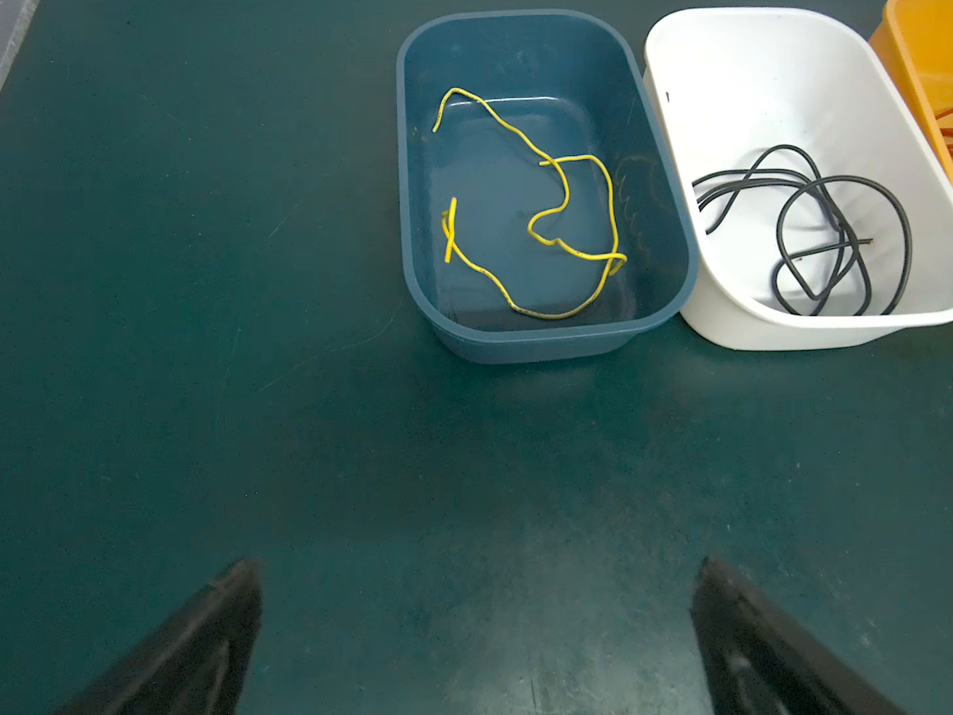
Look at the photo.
<question>Checking alignment with the white plastic tub located at (x=757, y=78): does the arm go left or right? Reply in plain English.</question>
<answer>Pretty sure it's right.</answer>
<question>Say whether the arm needs to shift left or right to align with the blue bin located at (x=548, y=64). Reply in plain English.</question>
<answer>Easy: right.</answer>
<question>Need the vertical delta between the gripper's pointing axis and the white plastic tub located at (x=757, y=78) in tool coordinates. Reply in plain English.</question>
<answer>Around 0.104 m up, I think.</answer>
<question>Determine if the end effector, advanced 0.8 m along its pointing direction, would still be short of the white plastic tub located at (x=757, y=78).</question>
<answer>no</answer>
<question>Looking through the wrist camera, do I go up or down to face the blue bin located at (x=548, y=64) head-on? Reply in plain English.</question>
<answer>That's a move up.</answer>
<question>find the forward offset of the blue bin located at (x=548, y=64) from the fingertips along the gripper's axis
Reply in plain English.</question>
<answer>Looks like 0.340 m.</answer>
